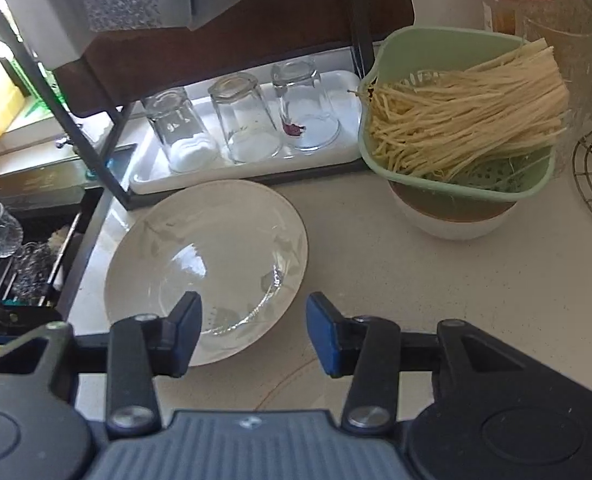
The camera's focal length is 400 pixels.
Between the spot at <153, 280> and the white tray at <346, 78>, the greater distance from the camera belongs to the white tray at <346, 78>.
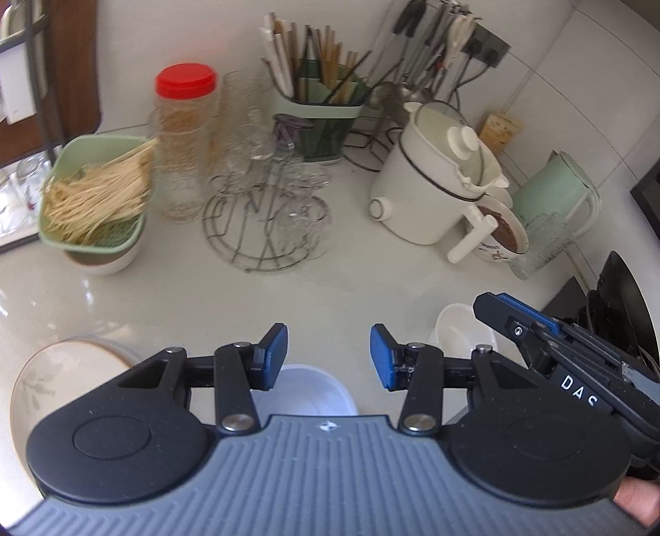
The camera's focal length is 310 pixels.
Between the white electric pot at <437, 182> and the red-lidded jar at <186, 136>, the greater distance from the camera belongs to the white electric pot.
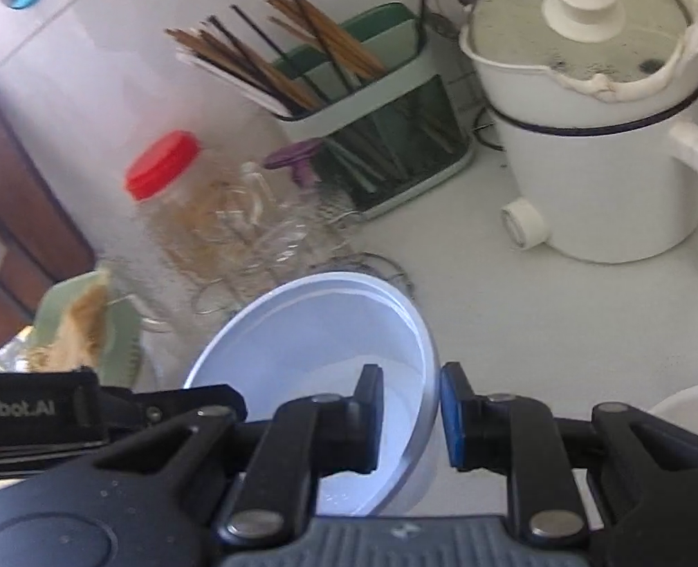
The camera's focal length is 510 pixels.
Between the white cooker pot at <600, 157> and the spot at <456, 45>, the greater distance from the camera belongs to the spot at <456, 45>.
